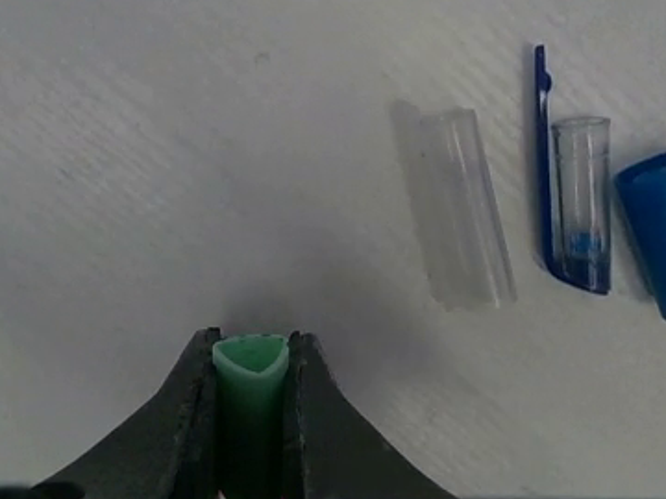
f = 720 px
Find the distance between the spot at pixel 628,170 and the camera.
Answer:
approximately 0.143 meters
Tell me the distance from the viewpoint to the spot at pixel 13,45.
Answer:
approximately 0.142 meters
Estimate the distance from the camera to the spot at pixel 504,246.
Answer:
approximately 0.150 meters
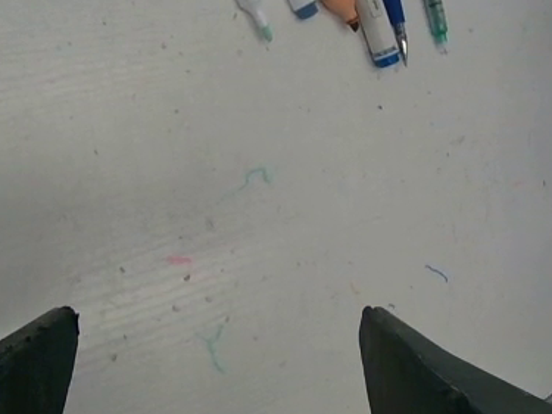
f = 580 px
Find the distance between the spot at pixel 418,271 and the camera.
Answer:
approximately 0.368 meters
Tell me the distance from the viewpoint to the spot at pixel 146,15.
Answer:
approximately 0.264 meters
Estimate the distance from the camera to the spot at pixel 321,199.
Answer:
approximately 0.323 meters
